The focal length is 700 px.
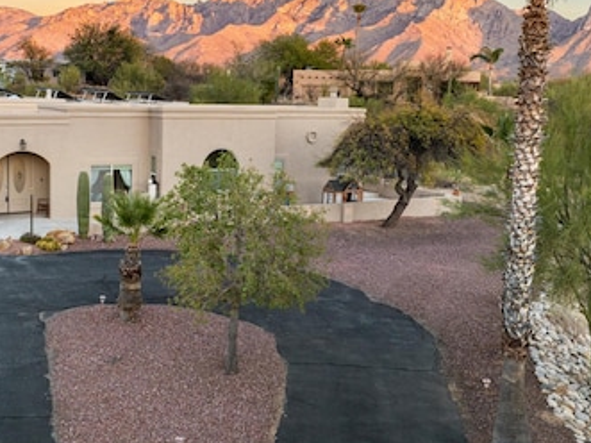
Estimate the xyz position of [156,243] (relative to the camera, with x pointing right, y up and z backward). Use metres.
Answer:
(-4.36, -0.69, -21.66)

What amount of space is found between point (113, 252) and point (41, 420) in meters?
10.5

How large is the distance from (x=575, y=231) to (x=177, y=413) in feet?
23.7

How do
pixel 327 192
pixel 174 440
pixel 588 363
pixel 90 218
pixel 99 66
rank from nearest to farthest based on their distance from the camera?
pixel 174 440
pixel 588 363
pixel 90 218
pixel 327 192
pixel 99 66

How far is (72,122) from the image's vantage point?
2390cm

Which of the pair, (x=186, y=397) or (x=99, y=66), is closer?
(x=186, y=397)

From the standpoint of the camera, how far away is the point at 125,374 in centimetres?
1148

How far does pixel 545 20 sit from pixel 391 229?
15918mm

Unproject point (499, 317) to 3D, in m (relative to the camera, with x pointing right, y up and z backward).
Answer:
(4.54, -2.12, -16.66)

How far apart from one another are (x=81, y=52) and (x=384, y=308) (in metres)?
65.4

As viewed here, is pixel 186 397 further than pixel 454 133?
No

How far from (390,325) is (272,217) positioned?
515 centimetres

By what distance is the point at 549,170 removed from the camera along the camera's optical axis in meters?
12.9

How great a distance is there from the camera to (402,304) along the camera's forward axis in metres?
17.2

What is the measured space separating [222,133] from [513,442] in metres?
17.9

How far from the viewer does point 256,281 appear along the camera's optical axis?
11240mm

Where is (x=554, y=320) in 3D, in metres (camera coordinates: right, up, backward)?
(6.32, -2.41, -18.37)

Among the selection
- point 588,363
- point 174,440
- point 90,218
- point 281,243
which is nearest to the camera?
point 174,440

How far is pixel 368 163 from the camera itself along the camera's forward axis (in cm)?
2384

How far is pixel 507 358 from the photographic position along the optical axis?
1073 cm

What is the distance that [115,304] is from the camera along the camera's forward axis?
1500 centimetres

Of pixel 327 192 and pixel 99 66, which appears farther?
pixel 99 66

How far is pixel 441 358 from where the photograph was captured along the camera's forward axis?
554 inches
